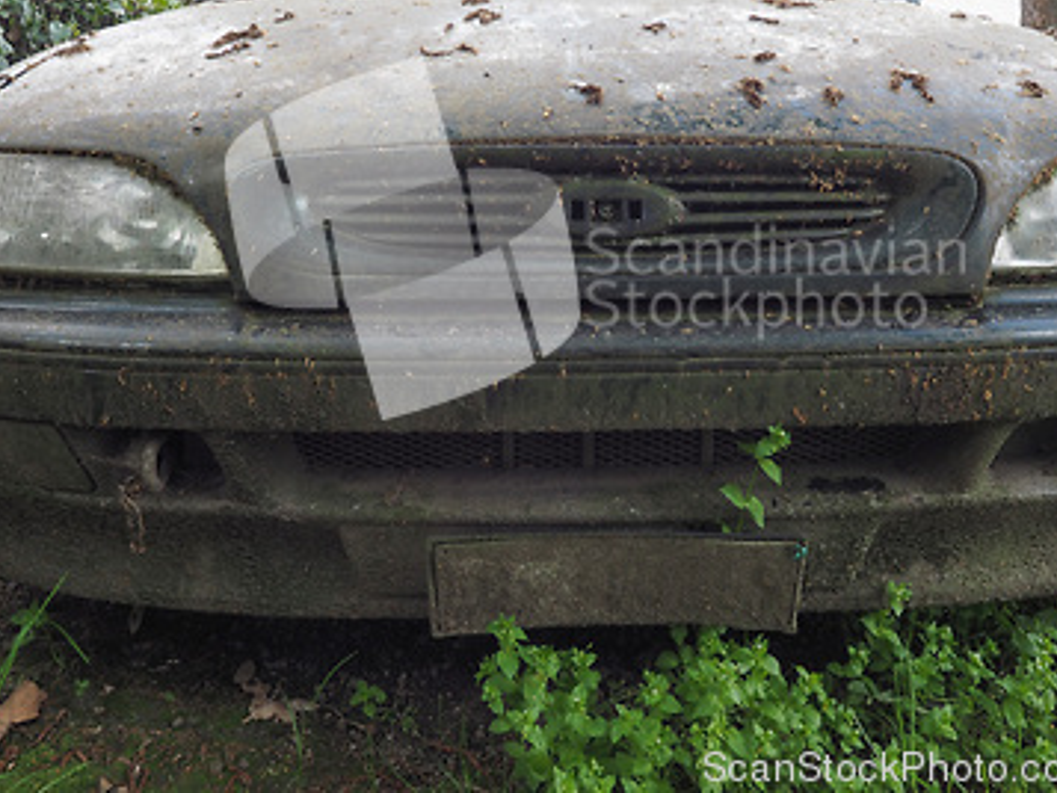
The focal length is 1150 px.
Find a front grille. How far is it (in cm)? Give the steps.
Location: (670, 214)
Opposite edges: (309, 214), (972, 208)
Apparent span = sqrt((972 - 309)**2 + (214 - 208)**2) = 663 px
Physical span ~ 71.0 cm
Distance from the camera = focal length * physical span / apparent span = 1150 * 71.0 / 663 = 123.2 cm
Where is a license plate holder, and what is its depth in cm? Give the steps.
Location: (614, 581)
Opposite edges: (430, 581), (800, 578)
Apparent span = sqrt((800 - 430)**2 + (581 - 578)**2) = 370 px
Physical span ~ 40.1 cm
Distance from the camera = focal length * physical span / apparent span = 1150 * 40.1 / 370 = 124.6 cm
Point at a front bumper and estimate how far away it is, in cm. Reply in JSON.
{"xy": [596, 445], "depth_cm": 129.2}
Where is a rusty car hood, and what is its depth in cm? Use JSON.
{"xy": [593, 81], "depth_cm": 130.4}
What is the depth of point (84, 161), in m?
1.285
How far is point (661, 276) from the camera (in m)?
1.216
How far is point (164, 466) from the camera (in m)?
1.259
